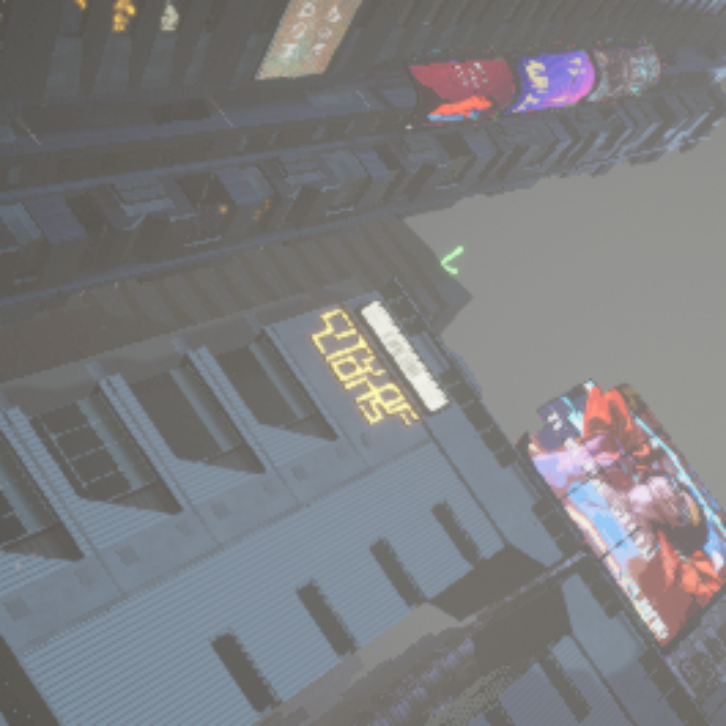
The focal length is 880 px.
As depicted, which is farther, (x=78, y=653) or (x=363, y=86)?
(x=363, y=86)

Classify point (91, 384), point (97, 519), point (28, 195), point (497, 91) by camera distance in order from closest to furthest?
point (97, 519)
point (28, 195)
point (91, 384)
point (497, 91)

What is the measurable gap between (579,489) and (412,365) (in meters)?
16.0

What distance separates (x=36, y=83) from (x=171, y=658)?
30.1 m

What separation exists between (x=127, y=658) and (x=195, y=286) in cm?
4123

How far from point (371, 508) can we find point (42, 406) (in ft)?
65.9

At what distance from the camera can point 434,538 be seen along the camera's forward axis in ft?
186

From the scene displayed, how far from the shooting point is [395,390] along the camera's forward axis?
62184 millimetres

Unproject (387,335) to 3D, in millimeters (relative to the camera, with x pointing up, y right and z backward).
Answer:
(1555, 2094, -64568)

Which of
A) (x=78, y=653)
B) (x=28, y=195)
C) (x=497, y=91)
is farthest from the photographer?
(x=497, y=91)

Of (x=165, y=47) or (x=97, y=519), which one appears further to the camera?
(x=165, y=47)

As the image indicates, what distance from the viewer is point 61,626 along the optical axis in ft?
144

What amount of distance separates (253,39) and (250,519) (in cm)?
2833

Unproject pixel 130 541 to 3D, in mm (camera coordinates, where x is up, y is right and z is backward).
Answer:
(-9837, -12228, -47869)

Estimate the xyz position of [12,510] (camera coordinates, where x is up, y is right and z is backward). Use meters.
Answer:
(-7.95, -17.66, -46.80)

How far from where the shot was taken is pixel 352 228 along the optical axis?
70871 mm

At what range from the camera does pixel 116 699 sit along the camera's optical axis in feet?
140

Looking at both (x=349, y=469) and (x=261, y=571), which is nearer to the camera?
(x=261, y=571)

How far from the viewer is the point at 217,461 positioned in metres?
53.6

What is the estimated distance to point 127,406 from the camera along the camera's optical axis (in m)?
52.4

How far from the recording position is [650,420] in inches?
2913

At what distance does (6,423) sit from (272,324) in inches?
724

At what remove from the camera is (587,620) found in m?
58.6
